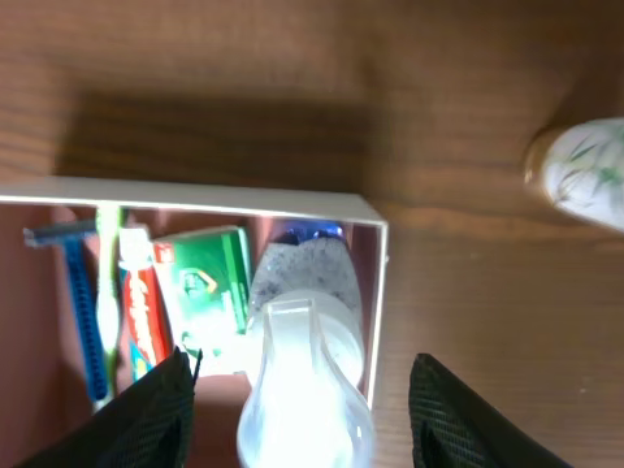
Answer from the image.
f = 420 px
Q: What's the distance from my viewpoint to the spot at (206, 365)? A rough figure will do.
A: 10 inches
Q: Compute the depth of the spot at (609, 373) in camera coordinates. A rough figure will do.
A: 11 inches
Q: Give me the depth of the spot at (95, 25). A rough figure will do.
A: 9 inches
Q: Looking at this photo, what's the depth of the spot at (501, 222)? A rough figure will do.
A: 10 inches
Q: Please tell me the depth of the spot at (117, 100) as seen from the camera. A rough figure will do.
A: 10 inches
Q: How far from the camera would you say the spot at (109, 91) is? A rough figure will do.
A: 10 inches
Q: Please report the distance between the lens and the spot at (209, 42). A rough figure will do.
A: 9 inches
